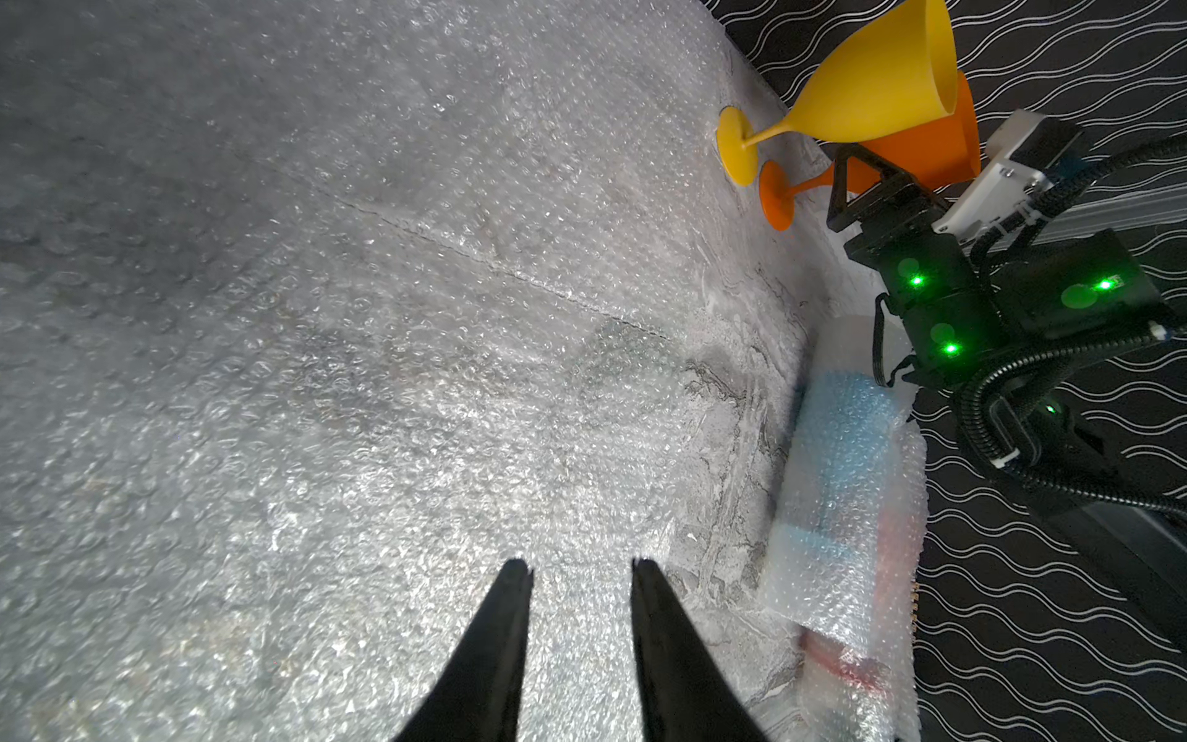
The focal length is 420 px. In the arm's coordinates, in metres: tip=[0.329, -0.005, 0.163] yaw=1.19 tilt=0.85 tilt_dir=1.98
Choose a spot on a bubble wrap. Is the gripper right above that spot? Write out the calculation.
Bubble wrap: pixel (410, 315)
Going straight down, the gripper lands at: (400, 486)
Offset right in the image ≈ 0.001 m
Offset up in the image ≈ 0.084 m
Image right, in the arm's axes = (cos(yaw), sin(yaw)) = (cos(1.19), sin(1.19)) = (0.372, 0.928)
Image up, in the arm's axes = (-sin(yaw), cos(yaw)) = (-0.928, 0.372)
Move = offset right * image right + offset up * image up = 0.001 * (0.372, 0.928) + 0.084 * (-0.928, 0.372) = (-0.078, 0.032) m
Goal = tip + move = (0.329, -0.005) + (-0.078, 0.032) = (0.251, 0.027) m
Length of the move = sqrt((-0.078)^2 + 0.032^2) = 0.084 m
Lined up (within 0.02 m)? 0.084 >= 0.02, so no
